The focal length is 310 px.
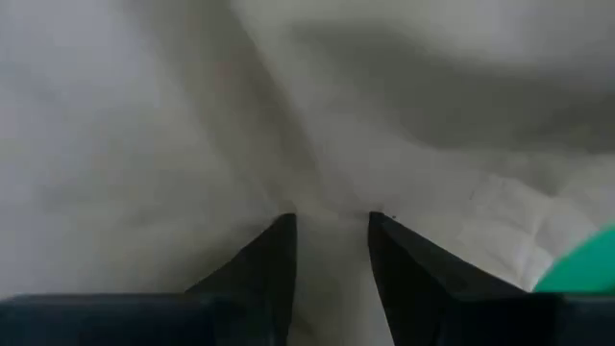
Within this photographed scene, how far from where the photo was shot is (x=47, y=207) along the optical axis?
4.00 inches

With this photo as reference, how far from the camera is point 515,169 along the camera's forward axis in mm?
132

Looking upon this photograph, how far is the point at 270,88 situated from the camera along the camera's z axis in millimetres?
108

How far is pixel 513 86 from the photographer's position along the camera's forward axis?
4.74 inches

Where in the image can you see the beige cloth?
(332, 226)

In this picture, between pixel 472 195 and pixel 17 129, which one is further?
pixel 472 195

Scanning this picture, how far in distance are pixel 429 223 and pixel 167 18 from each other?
0.398 ft

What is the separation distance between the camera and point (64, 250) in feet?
0.34

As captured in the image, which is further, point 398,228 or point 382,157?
point 382,157

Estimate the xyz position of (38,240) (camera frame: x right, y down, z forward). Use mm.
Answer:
(-89, 22, 102)

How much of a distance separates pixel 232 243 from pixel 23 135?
7.4 centimetres

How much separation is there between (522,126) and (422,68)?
5.1 cm

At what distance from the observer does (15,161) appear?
0.10 m

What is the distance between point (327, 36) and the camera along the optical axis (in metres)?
0.10

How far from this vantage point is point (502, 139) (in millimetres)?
126

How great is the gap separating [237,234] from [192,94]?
0.05 metres

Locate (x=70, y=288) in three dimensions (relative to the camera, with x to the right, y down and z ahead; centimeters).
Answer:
(-8.1, 3.9, 10.6)
